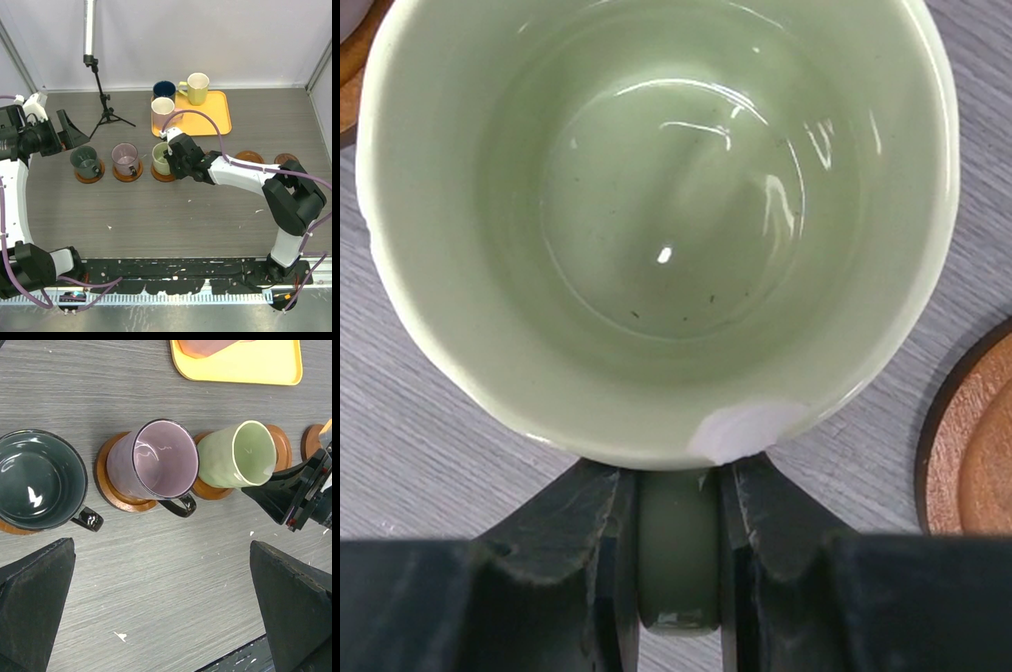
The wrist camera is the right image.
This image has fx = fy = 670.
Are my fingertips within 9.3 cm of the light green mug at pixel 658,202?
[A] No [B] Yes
B
